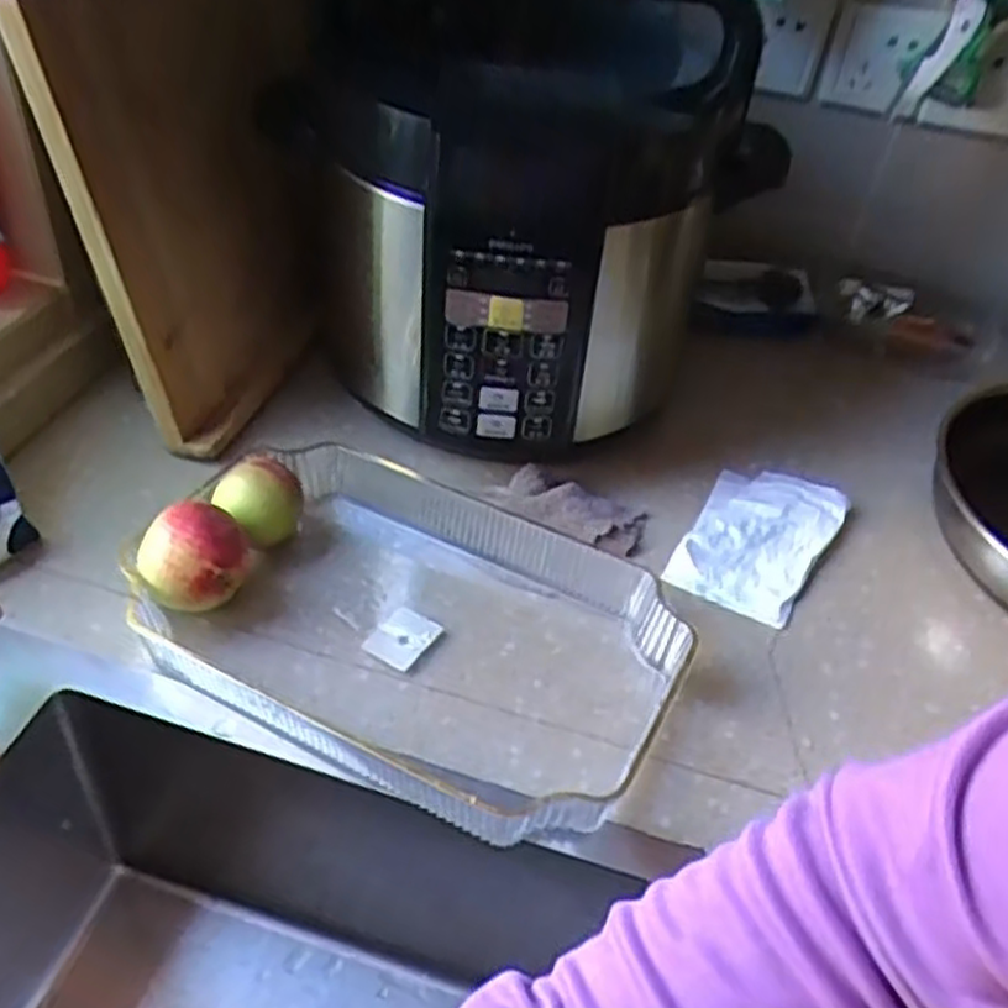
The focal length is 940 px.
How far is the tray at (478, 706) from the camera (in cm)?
55.4
